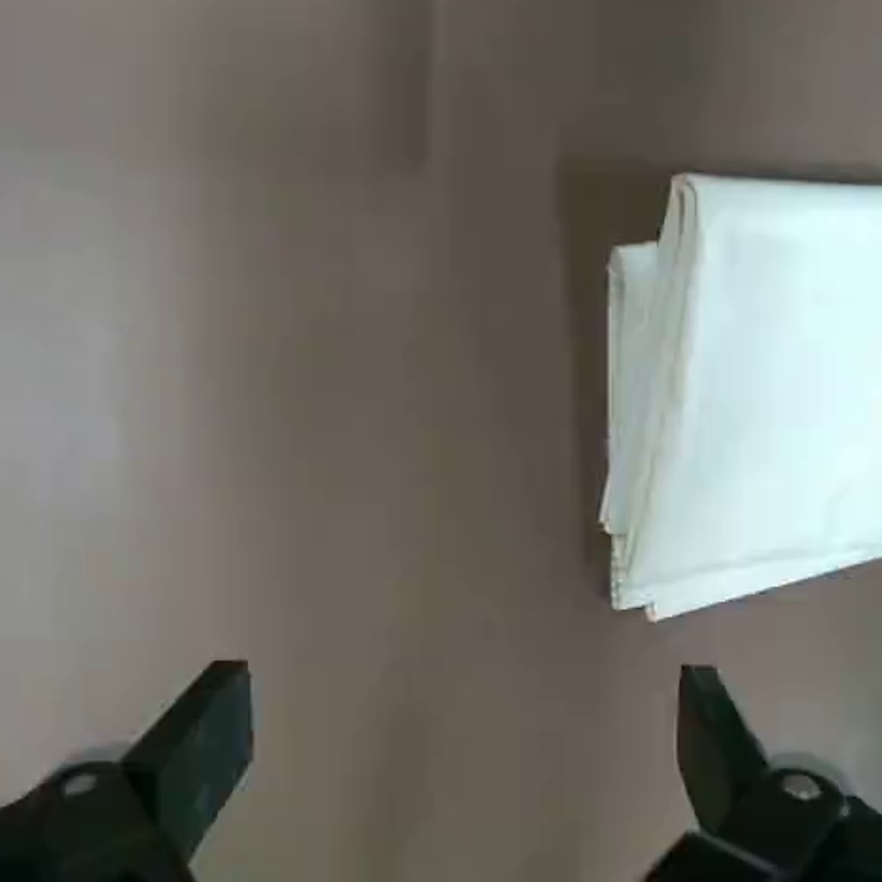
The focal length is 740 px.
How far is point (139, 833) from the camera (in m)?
0.08
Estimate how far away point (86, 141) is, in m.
0.31
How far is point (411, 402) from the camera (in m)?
0.38
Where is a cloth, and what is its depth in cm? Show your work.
Pixel: (839, 356)
Edges: (837, 568), (857, 186)
Size in pixels = √((857 − 837)² + (568 − 186)²) = 383 px
Physical size ≈ 25.0 cm
Depth = focal length × physical size ÷ size in pixels = 740 × 25.0 ÷ 383 = 48.3 cm
